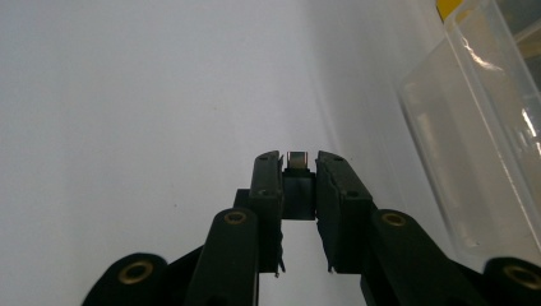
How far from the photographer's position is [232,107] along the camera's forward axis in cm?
20.3

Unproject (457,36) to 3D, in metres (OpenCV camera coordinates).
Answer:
(0.076, -0.048, 0.112)

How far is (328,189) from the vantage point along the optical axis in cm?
8.0

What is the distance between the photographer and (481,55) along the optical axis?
0.105 m

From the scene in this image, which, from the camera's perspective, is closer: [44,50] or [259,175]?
[259,175]

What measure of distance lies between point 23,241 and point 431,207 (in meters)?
0.277

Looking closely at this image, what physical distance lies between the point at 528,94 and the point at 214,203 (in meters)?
0.168

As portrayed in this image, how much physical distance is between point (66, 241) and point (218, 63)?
161mm

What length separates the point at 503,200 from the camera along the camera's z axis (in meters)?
0.141

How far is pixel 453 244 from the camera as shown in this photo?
0.189 m

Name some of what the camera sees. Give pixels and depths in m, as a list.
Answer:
- small dark block (299,182): 0.088 m

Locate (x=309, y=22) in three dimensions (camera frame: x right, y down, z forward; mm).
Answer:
(31, -103, 219)

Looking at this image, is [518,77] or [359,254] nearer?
[359,254]

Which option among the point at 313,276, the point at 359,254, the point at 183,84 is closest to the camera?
the point at 359,254

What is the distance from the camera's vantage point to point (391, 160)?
19.9 centimetres

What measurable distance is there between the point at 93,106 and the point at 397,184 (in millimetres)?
226

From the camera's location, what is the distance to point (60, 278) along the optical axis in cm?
17.8

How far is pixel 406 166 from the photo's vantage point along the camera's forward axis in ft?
0.651
